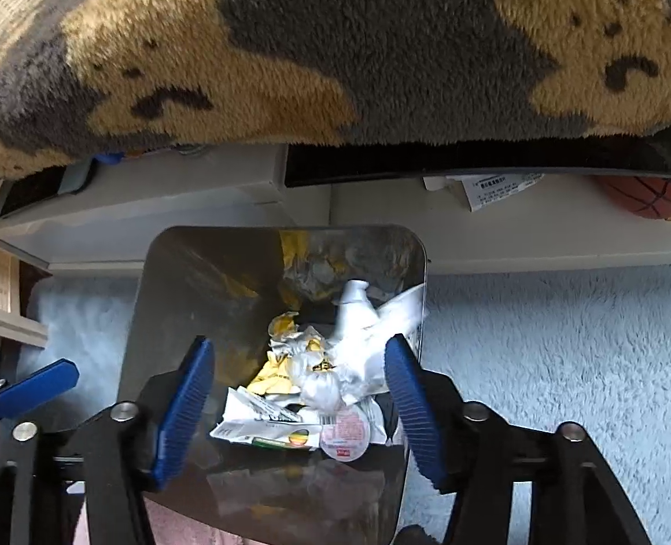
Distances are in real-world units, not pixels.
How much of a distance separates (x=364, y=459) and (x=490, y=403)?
0.155m

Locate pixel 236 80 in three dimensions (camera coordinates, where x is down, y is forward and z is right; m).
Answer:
(-0.074, 0.120, -0.037)

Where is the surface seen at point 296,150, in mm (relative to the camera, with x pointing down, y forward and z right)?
(-90, 252, -28)

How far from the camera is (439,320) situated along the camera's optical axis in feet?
1.326

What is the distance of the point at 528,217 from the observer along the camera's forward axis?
35.9 centimetres

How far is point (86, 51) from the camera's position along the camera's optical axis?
0.094m

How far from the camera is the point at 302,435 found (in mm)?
344

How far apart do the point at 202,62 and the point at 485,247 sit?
1.134ft

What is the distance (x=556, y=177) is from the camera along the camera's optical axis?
0.352 m

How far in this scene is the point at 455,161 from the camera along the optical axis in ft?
0.722

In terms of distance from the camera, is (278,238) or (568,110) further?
(278,238)

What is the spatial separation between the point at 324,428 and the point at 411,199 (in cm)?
27.2

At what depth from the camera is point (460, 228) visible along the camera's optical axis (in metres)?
0.381

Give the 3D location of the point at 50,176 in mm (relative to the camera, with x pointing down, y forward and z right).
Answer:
(-105, 292, -315)

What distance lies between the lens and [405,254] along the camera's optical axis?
208mm

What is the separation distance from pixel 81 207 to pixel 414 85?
0.328 m

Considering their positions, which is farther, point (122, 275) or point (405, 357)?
point (122, 275)

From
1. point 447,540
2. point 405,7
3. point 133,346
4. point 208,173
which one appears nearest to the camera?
point 447,540

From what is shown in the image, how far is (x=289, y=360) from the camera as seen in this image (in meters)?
0.371

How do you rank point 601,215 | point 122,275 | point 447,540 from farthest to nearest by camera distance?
point 122,275, point 601,215, point 447,540

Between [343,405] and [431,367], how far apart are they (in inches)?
4.47

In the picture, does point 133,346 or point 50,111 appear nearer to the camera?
point 50,111

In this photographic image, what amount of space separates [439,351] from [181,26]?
38.9 cm
